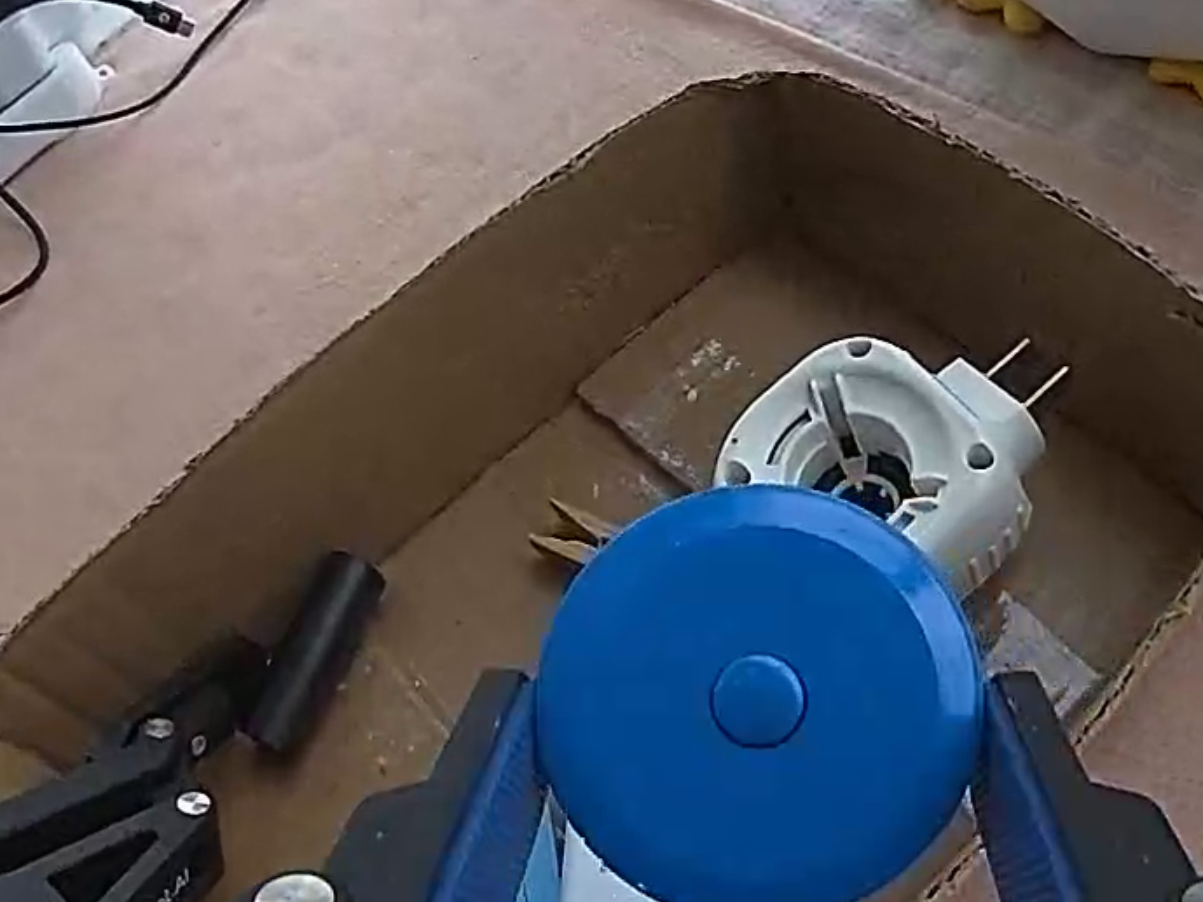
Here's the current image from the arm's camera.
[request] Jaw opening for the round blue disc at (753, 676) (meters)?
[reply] roughly 0.047 meters
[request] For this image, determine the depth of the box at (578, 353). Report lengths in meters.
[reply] I'd say 0.288 meters.
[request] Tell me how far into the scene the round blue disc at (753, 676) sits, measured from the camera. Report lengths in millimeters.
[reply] Depth: 110 millimeters.
